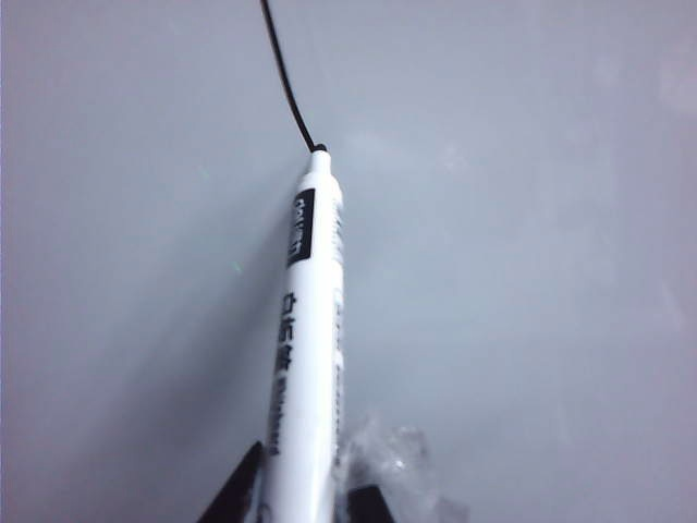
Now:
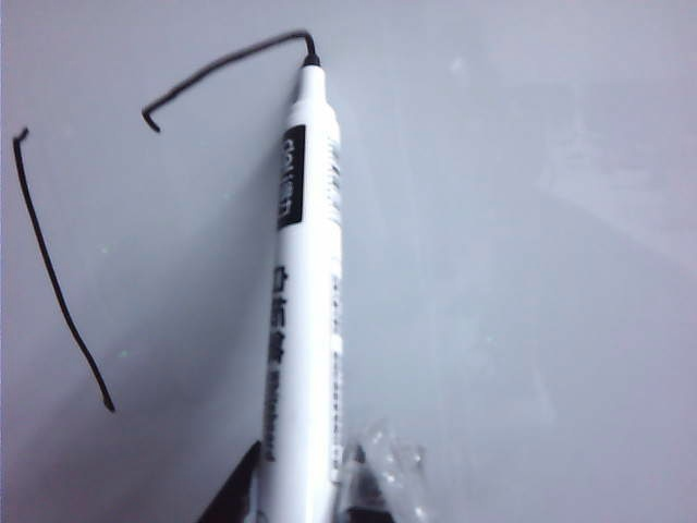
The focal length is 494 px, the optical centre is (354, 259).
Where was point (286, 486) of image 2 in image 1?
moved
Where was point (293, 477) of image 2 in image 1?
moved
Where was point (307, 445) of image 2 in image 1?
moved
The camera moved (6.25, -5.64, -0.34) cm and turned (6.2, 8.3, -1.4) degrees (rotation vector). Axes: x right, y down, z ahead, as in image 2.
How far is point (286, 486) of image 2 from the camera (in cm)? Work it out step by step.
Match in image 1: it moved, so can't triangulate
Depth ≈ 8.0 cm
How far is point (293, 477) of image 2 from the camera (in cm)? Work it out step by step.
Match in image 1: it moved, so can't triangulate
Depth ≈ 8.1 cm
